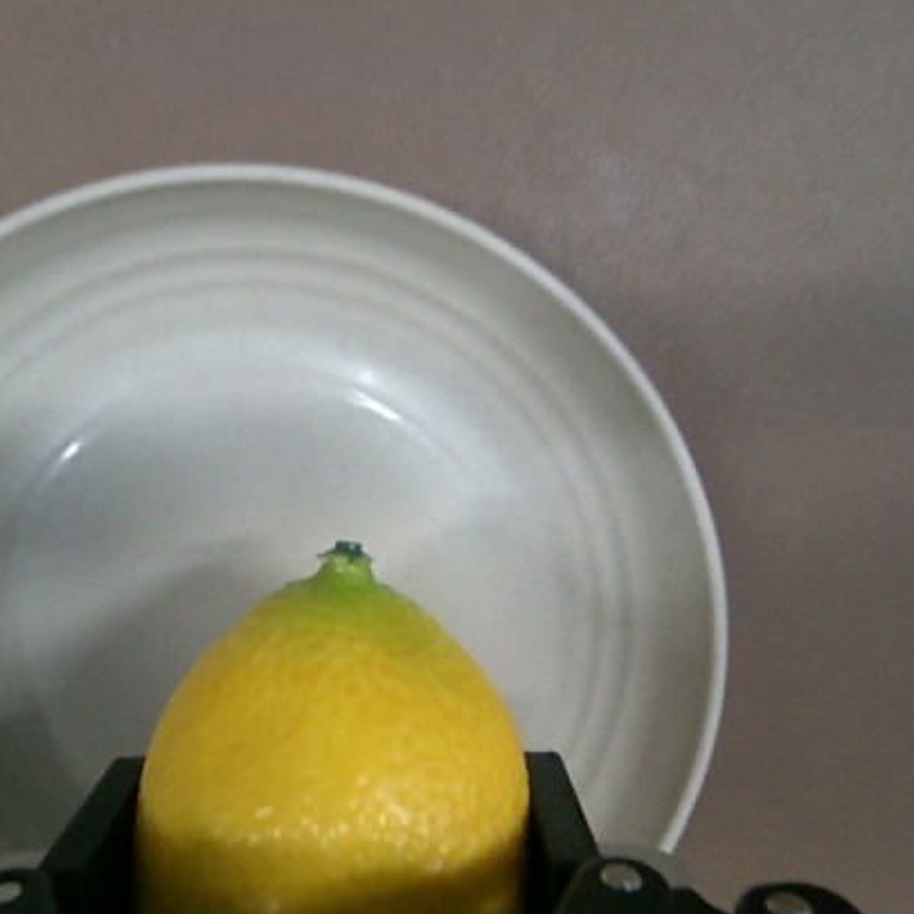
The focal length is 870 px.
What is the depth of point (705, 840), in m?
0.20
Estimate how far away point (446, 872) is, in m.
0.11
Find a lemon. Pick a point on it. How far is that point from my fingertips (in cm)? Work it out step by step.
Where the fingertips would meet: at (337, 784), depth ≈ 16.4 cm
Lemon: at (336, 789), depth ≈ 11.1 cm
Ahead = object depth - fingertip depth = 11.1 - 16.4 = -5.3 cm
Right of the fingertips ≈ 0.3 cm
Down from the fingertips ≈ -1.9 cm
Distance = sqrt(ahead^2 + right^2 + down^2) = sqrt((-5.3)^2 + 0.3^2 + (-1.9)^2) = 5.6 cm
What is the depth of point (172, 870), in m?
0.12
